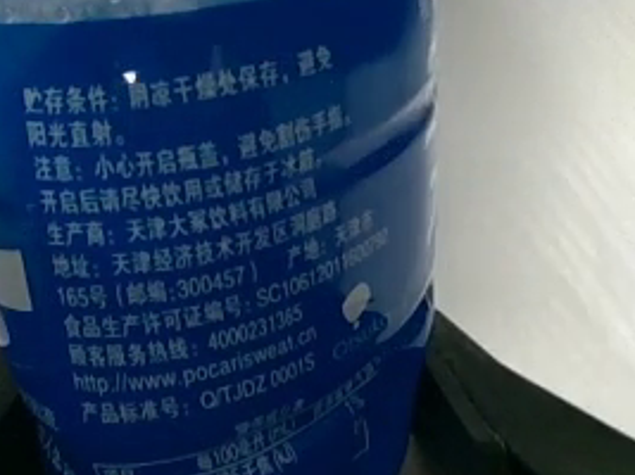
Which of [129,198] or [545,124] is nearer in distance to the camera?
[129,198]

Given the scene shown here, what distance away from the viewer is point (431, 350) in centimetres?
11.0

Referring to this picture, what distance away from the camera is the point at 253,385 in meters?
0.083

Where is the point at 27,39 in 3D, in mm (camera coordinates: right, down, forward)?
(-22, -15, 70)

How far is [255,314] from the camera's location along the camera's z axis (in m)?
0.080

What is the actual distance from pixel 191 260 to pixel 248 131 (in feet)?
0.038

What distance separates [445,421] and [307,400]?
1.6 centimetres

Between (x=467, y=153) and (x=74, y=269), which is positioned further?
(x=467, y=153)

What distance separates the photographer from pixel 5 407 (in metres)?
0.093

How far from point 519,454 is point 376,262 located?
2.1 centimetres

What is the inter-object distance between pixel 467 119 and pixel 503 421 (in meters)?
0.183

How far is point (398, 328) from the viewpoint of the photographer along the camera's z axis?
0.309 ft

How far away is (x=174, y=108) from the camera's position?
0.071m

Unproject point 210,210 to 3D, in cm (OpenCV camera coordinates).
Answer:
(-0.9, -0.2, 7.5)

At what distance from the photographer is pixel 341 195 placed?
8.0 centimetres

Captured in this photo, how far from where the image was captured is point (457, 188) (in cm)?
27.1

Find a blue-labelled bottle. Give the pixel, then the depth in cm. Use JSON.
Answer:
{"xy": [189, 184], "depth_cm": 7.3}
